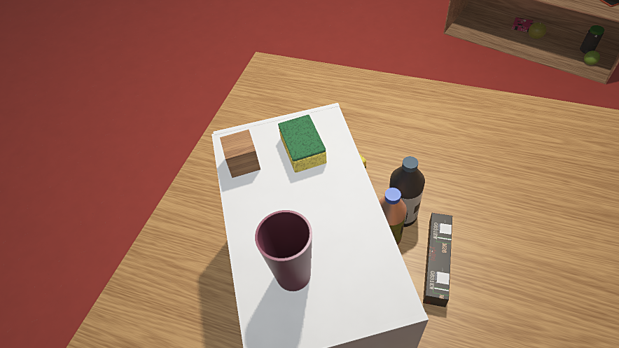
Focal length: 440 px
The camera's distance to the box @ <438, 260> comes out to 88.3 cm.
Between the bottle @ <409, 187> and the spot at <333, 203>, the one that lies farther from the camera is the bottle @ <409, 187>.
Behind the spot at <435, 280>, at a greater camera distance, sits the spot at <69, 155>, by 117.0 cm.
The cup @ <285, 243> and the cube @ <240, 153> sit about 17.7 cm from each other.
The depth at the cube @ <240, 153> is 69.1 cm.
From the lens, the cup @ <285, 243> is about 59.0 cm away.
